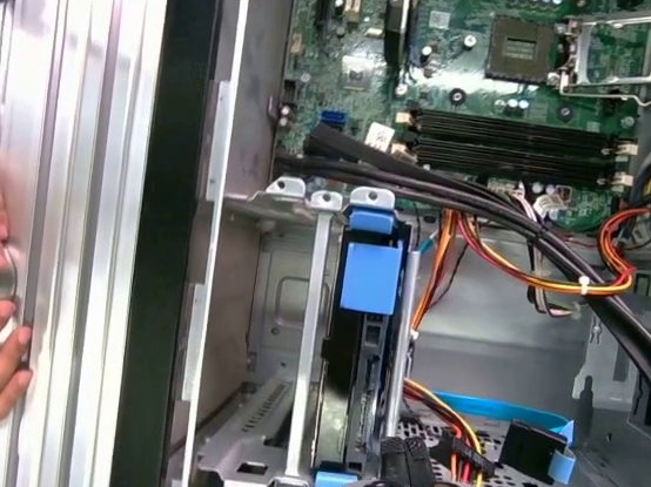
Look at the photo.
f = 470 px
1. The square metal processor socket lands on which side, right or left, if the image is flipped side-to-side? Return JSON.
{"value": "left"}
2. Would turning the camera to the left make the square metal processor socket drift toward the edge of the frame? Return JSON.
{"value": "yes"}
